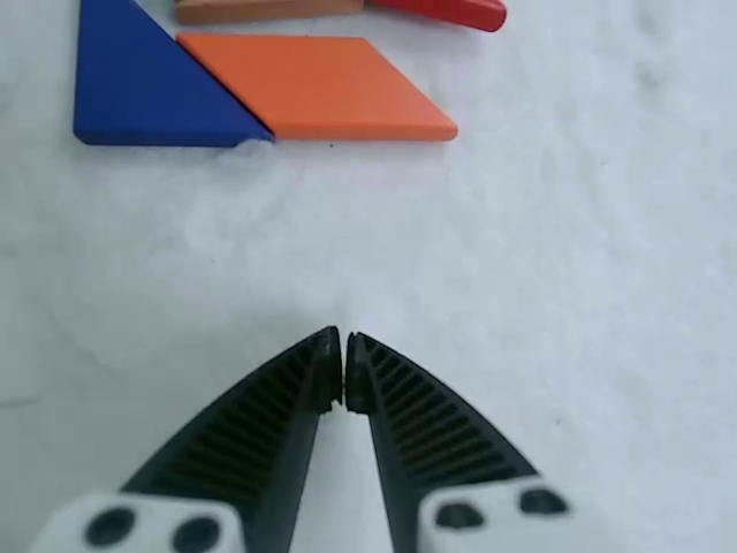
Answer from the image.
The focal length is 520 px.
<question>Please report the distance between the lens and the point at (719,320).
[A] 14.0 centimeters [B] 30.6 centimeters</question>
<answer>[A] 14.0 centimeters</answer>
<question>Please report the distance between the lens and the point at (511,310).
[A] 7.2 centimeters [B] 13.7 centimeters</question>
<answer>[B] 13.7 centimeters</answer>
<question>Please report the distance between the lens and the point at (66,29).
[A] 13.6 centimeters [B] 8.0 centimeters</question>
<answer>[A] 13.6 centimeters</answer>
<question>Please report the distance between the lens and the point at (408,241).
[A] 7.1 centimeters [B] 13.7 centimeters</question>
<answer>[B] 13.7 centimeters</answer>
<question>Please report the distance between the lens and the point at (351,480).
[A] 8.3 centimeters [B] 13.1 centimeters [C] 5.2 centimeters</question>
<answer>[B] 13.1 centimeters</answer>
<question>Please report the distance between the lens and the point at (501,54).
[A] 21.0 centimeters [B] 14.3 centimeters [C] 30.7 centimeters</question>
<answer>[B] 14.3 centimeters</answer>
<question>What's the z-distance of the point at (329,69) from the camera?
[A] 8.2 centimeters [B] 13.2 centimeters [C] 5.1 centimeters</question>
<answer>[B] 13.2 centimeters</answer>
